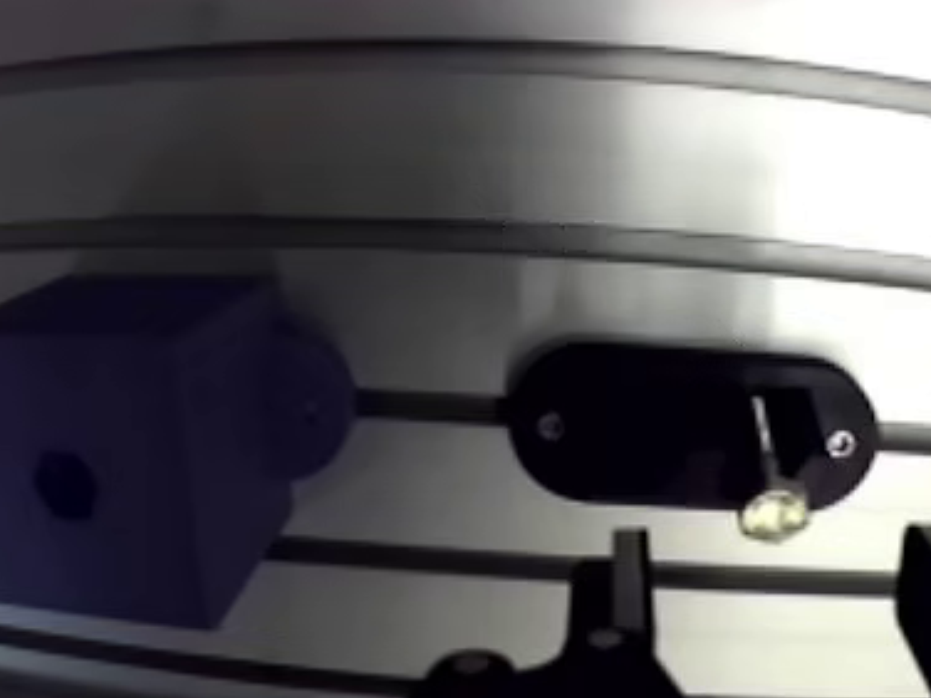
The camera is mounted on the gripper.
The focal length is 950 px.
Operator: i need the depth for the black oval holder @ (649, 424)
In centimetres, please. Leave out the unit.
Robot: 25.6
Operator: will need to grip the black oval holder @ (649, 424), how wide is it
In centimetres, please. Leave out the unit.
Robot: 4.3
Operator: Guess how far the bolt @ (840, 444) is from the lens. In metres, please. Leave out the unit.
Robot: 0.263
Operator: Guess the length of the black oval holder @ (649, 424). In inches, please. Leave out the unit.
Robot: 4.1
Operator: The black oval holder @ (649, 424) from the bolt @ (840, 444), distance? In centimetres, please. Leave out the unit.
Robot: 5.5
